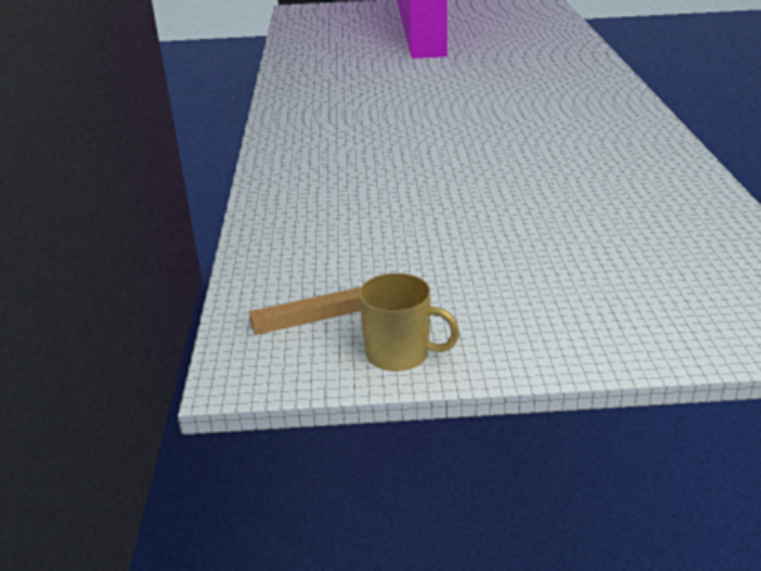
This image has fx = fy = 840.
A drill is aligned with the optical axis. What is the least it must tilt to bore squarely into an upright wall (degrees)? 32°.
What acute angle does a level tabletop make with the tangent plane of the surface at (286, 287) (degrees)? 0°.
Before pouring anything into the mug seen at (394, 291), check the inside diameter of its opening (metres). 0.077m.
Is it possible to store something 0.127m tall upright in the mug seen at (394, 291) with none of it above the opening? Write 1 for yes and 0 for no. 0
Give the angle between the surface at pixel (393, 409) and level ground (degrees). 88°.
